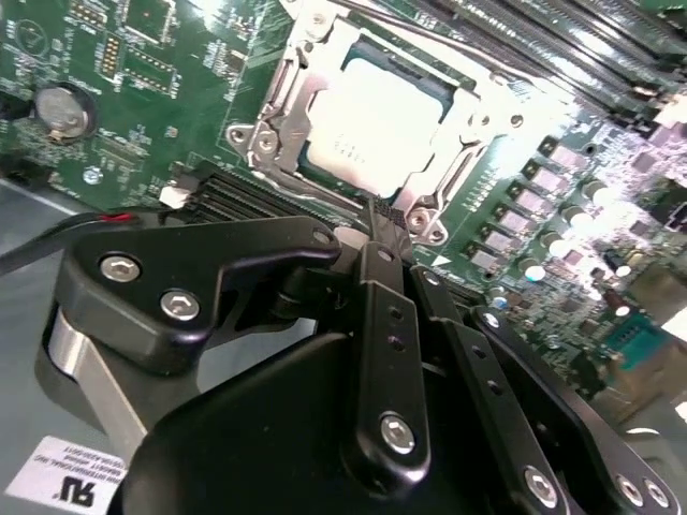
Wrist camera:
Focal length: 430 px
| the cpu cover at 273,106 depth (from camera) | 6.3in |
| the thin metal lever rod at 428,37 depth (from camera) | 5.9in |
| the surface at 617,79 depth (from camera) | 5.9in |
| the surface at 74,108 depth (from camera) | 6.6in |
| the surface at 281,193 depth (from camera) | 7.2in |
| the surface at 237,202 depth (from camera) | 7.2in |
